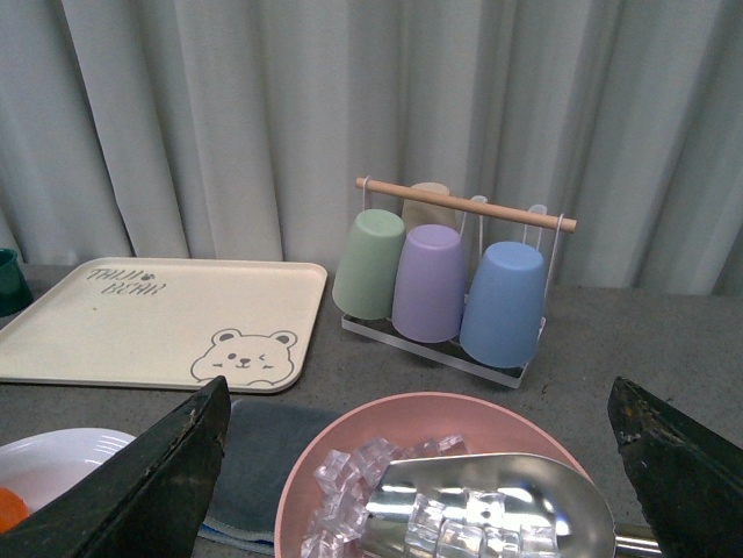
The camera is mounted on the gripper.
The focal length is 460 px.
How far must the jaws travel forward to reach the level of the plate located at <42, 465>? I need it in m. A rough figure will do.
The plate located at <42, 465> is 0.19m ahead.
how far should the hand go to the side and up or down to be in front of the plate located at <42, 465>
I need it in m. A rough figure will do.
Just 0.29m left and 0.26m down.
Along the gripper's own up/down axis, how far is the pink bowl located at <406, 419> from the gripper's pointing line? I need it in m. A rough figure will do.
A correction of 0.20m down.
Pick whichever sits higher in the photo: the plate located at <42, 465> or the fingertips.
The fingertips are higher in the photo.
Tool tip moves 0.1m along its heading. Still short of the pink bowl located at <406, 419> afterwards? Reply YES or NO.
YES
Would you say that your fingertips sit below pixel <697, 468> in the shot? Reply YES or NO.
NO.
